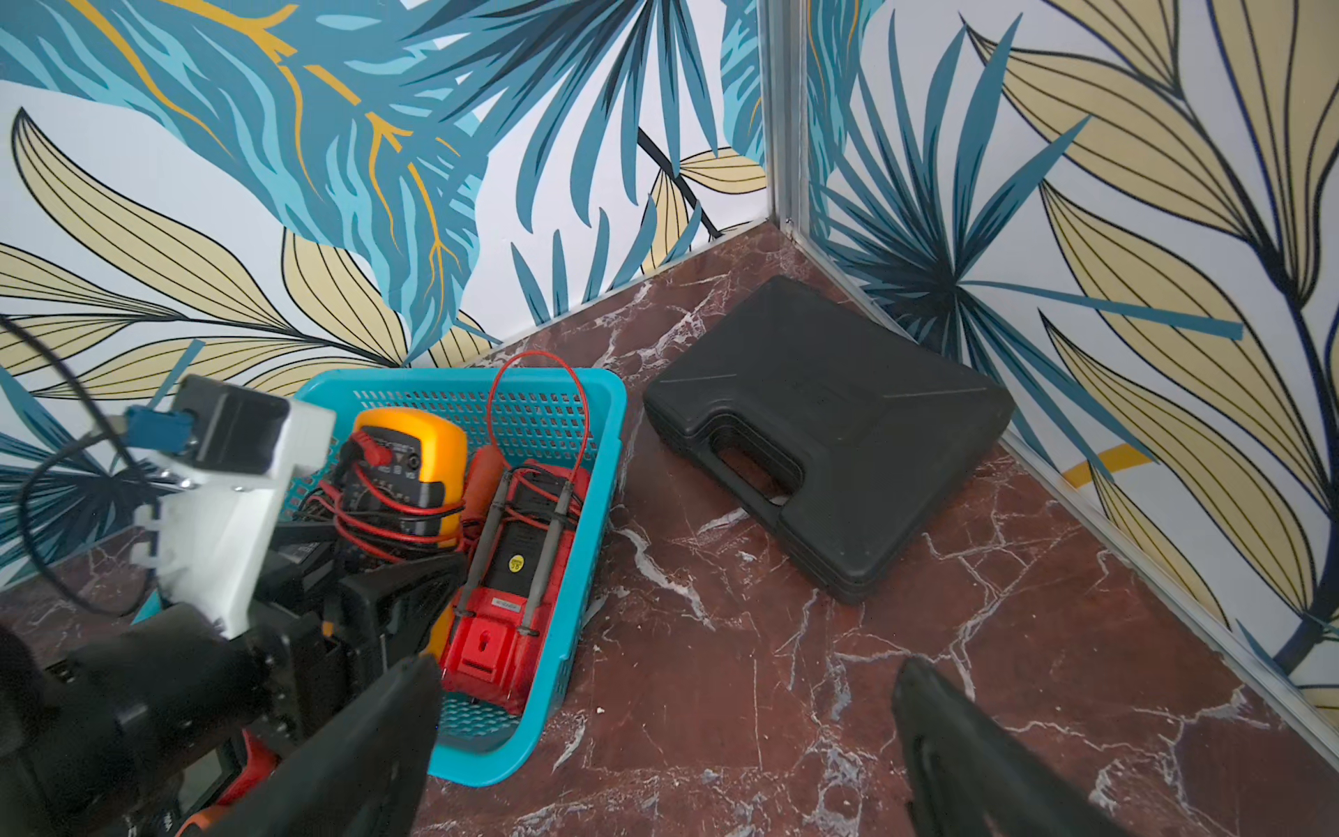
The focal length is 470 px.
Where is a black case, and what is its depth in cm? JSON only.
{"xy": [872, 423], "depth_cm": 35.3}
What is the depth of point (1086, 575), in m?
0.324
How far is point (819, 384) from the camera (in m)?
0.382
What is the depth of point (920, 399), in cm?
35.5
